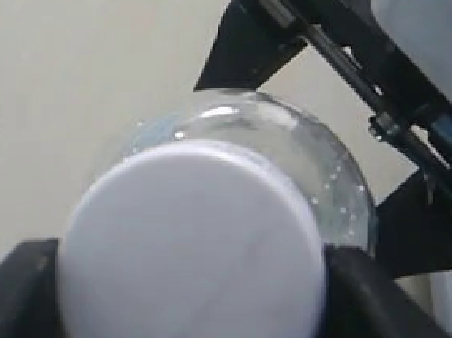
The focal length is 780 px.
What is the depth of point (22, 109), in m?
0.403
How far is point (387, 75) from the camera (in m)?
0.227
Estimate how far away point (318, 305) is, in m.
0.102
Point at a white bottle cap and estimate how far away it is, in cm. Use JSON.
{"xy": [190, 278], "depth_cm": 10.1}
